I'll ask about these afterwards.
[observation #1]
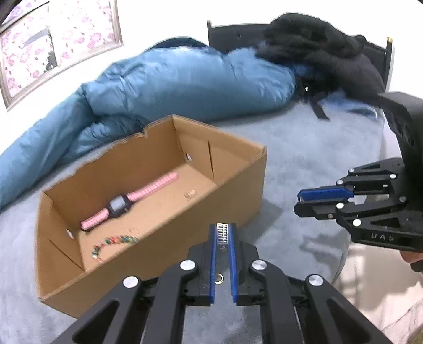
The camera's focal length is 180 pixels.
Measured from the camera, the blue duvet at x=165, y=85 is 43.9 centimetres away.
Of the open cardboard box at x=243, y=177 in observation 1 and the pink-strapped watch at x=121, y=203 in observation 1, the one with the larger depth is the pink-strapped watch.
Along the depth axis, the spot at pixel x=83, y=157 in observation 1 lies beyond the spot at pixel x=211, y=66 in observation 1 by 11.1 centimetres.
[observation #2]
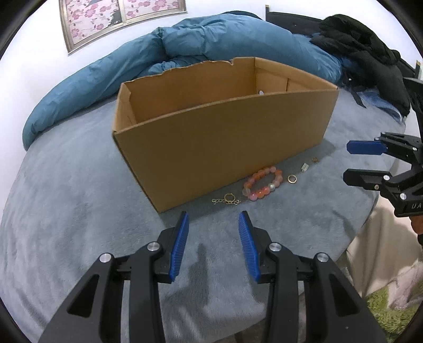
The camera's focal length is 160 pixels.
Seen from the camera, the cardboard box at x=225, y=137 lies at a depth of 14.0 centimetres.
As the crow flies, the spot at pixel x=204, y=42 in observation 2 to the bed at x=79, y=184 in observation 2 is 52.7 centimetres.
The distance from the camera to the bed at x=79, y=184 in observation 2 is 22.2 centimetres.
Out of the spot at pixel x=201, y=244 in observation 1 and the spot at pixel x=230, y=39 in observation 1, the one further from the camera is the spot at pixel x=230, y=39 in observation 1.
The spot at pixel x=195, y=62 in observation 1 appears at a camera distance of 43.9 centimetres.
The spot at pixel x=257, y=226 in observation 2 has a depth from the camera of 16.1 centimetres.
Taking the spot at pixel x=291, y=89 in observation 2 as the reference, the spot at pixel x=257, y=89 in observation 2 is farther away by 9.3 centimetres.
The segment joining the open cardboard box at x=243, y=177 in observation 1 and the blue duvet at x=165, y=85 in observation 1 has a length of 37.6 centimetres.
